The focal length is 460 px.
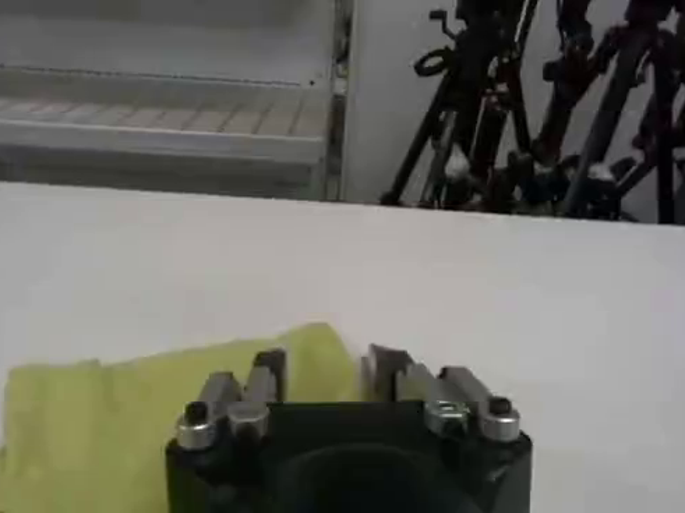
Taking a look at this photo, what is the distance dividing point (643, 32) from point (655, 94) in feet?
0.475

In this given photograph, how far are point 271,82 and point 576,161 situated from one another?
0.651 m

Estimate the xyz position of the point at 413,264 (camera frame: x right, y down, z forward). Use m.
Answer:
(0.048, 0.005, 0.319)

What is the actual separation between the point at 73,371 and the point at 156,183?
0.994 meters

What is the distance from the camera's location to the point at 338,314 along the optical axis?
0.267 meters

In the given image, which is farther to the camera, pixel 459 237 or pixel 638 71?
pixel 638 71

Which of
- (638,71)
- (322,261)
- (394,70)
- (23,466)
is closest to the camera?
(23,466)

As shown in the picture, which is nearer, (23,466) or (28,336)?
(23,466)

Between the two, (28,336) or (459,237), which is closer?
(28,336)

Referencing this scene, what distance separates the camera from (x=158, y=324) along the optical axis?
0.247 m

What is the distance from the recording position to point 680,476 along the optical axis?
19.3 centimetres

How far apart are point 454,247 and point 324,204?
0.113 m

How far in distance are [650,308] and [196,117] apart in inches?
28.77

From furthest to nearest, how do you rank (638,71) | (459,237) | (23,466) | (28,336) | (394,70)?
1. (394,70)
2. (638,71)
3. (459,237)
4. (28,336)
5. (23,466)

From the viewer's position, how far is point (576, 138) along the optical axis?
89.2 cm

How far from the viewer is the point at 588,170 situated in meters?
0.870

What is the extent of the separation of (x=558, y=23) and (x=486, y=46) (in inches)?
4.99

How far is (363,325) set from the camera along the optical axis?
26.0 centimetres

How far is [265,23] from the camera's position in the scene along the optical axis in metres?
0.976

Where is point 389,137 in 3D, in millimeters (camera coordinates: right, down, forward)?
(115, -292, 1150)

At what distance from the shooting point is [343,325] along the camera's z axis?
0.849 ft

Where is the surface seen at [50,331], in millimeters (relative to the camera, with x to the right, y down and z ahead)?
(-155, 40, 236)

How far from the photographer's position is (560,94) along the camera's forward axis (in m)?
0.805
